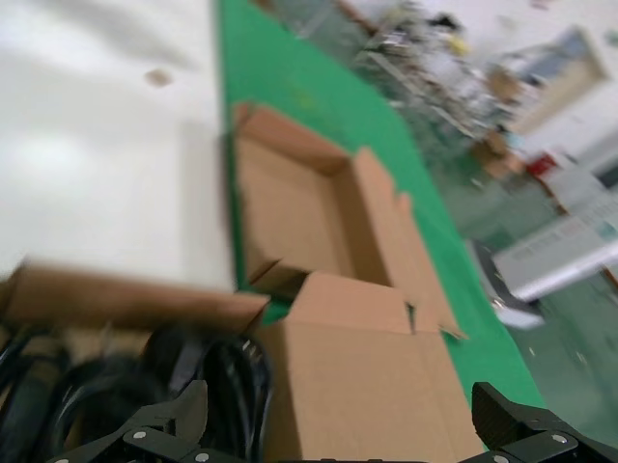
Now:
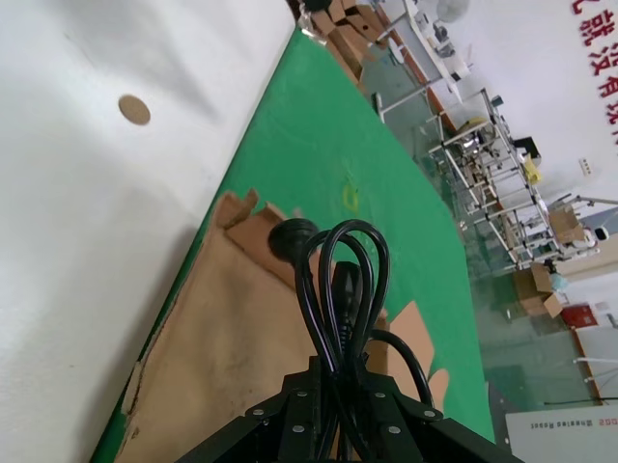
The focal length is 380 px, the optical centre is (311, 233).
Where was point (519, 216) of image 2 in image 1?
[458, 91]
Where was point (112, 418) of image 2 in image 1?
[230, 222]
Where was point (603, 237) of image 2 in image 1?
[538, 84]
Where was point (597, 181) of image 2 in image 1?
[519, 34]
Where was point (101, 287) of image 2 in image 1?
[195, 169]
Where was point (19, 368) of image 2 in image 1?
[184, 203]
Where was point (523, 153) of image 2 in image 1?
[446, 30]
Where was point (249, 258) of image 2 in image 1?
[257, 144]
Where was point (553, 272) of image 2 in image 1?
[503, 131]
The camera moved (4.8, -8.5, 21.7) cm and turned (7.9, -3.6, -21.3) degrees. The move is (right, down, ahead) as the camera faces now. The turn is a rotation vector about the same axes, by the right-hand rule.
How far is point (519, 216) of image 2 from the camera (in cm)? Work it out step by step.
Match in image 1: (458, 91)
Lens distortion: small
Corrected for the turn = (458, 91) rotated by (-7.9, 3.6, 21.3) degrees = (513, 210)
Disparity in x = 513 - 519 = -6 px, too small to triangulate
Depth ≈ 492.4 cm
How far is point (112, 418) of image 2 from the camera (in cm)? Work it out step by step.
Match in image 1: (230, 222)
Lens distortion: small
Corrected for the turn = (230, 222) rotated by (-7.9, 3.6, 21.3) degrees = (254, 249)
Disparity in y = 249 - 418 = -169 px
Pixels from centre = 249 - 233 = 16 px
Depth = (focal length * move down - pixels from centre * move ahead) / disparity = (380 * (-8.5) - 16 * 21.7) / (-169) = (-3230 - 347.2) / (-169) = -3577.2 / (-169) = 21.2 cm
